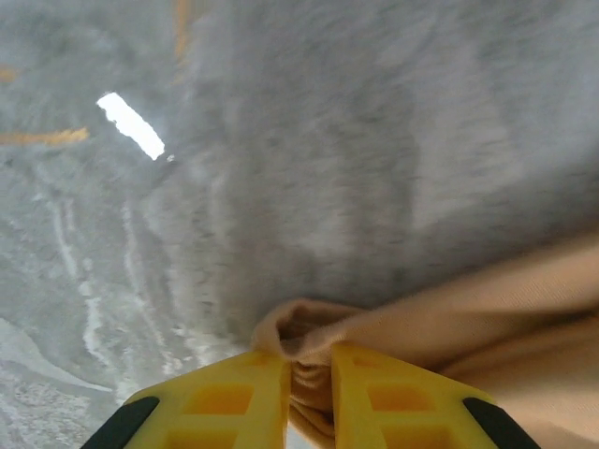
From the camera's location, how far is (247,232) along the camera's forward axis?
2.84 inches

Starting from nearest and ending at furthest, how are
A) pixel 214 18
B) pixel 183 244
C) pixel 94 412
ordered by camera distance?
pixel 214 18
pixel 183 244
pixel 94 412

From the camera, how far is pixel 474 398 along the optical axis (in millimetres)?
63

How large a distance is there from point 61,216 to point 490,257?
8.6 cm

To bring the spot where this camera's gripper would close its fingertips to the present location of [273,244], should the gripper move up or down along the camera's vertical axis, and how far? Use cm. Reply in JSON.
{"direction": "up", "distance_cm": 3.1}

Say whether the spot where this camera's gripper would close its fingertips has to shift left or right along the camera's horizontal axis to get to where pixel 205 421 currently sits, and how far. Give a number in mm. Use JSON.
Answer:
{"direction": "left", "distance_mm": 17}

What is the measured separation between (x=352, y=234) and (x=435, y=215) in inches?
0.64

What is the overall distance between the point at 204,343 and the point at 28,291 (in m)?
0.041

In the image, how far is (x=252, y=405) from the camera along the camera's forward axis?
0.062 m

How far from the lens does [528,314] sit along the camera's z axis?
80 millimetres

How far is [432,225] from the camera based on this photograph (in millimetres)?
72

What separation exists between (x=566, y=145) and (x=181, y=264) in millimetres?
75

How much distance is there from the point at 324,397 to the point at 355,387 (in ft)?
0.087

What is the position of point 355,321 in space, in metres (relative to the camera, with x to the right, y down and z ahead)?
(0.011, 0.021, 0.082)

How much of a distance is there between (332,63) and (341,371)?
57 mm

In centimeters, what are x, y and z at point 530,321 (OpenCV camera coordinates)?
(5.1, 2.2, 8.1)

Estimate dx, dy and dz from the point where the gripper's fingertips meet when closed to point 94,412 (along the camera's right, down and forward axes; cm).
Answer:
(-6.4, 2.1, 1.5)

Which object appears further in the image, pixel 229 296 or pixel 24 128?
pixel 229 296

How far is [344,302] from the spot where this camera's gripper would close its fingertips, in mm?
21

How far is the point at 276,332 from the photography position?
81 mm

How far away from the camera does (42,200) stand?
0.221ft

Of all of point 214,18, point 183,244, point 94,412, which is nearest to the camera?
point 214,18

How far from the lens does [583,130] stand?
0.061 meters

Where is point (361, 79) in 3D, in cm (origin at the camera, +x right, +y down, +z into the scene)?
(0.9, -2.2, 5.6)

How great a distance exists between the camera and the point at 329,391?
0.293 feet

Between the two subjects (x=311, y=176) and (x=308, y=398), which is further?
(x=308, y=398)

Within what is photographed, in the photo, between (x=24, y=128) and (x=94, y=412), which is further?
(x=94, y=412)
